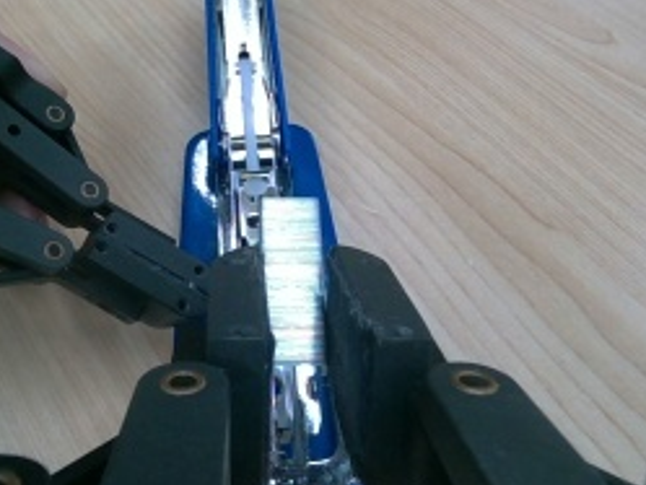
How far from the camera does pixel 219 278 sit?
8.7cm

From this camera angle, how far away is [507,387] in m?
0.071

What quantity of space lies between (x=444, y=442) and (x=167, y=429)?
3.1cm

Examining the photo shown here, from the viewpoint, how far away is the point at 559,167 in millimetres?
227

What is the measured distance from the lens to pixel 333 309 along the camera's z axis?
9.2 cm

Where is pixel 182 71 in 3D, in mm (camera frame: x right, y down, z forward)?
(-60, -73, 238)

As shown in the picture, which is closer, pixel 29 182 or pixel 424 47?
pixel 29 182

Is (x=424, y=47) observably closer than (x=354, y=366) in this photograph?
No

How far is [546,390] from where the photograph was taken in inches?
7.19

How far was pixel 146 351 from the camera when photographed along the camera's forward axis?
0.177 m

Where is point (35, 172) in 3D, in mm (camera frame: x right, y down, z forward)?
(-73, -18, 136)

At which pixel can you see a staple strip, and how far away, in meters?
(294, 273), 0.096 meters

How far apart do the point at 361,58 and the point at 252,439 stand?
0.678 ft

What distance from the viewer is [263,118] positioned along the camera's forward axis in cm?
18.7

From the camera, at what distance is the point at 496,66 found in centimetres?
25.2

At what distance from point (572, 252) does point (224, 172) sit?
0.124 metres

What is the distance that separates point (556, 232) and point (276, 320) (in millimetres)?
150

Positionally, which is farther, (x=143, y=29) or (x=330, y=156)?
(x=143, y=29)
